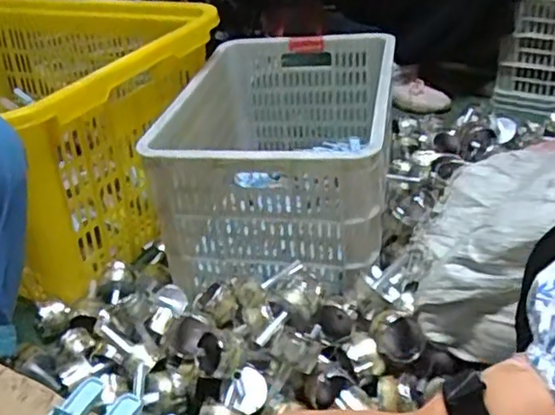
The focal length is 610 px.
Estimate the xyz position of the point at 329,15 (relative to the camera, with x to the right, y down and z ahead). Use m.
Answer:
(0.165, -0.611, 1.959)

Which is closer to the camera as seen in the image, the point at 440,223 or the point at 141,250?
the point at 440,223

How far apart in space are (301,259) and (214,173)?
7.68 inches

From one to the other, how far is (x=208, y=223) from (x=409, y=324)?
335 millimetres

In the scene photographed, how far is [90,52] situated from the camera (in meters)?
1.687

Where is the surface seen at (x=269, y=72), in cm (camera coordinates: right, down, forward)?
(-1.8, -29.9, 135.6)

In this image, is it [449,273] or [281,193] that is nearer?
[449,273]

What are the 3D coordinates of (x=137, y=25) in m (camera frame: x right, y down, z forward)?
(-0.315, -0.410, 1.353)

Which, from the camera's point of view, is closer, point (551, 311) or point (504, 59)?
point (551, 311)

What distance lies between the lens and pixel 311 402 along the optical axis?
825mm

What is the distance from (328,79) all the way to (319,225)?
51.6cm

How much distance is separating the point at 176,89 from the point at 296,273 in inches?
20.84

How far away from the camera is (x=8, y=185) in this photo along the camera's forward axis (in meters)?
0.727

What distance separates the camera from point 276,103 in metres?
1.386

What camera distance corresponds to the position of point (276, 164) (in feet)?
2.815

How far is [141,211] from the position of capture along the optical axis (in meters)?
1.184

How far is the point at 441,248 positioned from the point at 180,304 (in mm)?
410

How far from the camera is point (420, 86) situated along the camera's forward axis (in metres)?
1.669

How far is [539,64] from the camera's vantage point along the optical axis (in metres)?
1.532

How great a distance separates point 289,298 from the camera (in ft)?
2.762

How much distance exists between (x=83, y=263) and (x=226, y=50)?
58.9 cm

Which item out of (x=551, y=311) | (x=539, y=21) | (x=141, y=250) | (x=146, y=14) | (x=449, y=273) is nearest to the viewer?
(x=551, y=311)

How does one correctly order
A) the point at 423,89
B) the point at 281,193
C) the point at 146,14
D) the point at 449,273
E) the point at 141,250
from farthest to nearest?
the point at 423,89, the point at 146,14, the point at 141,250, the point at 281,193, the point at 449,273
